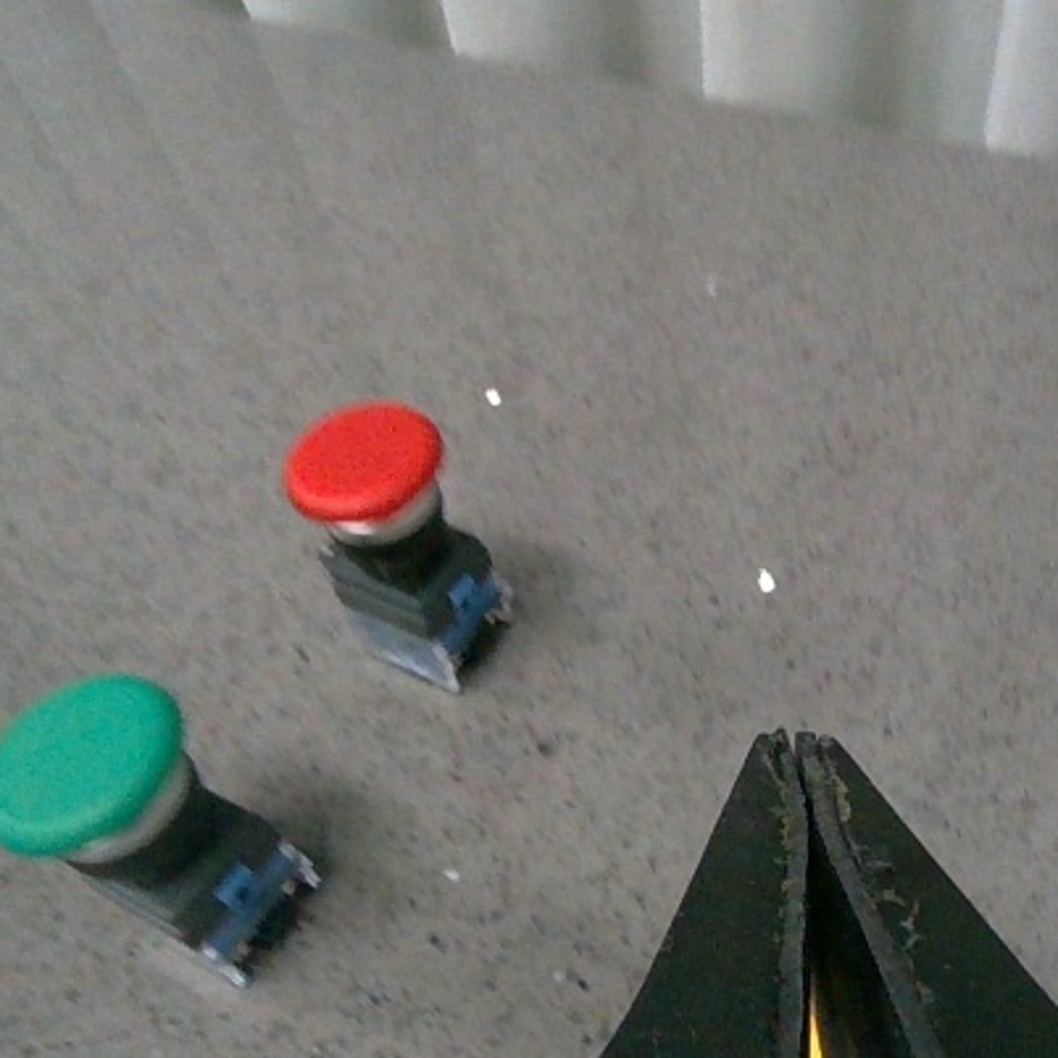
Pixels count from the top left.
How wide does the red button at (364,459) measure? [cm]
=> 3.6 cm
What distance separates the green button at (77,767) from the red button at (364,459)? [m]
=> 0.089 m
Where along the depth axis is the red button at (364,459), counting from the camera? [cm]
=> 24.7 cm
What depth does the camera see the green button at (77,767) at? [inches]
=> 7.8 in
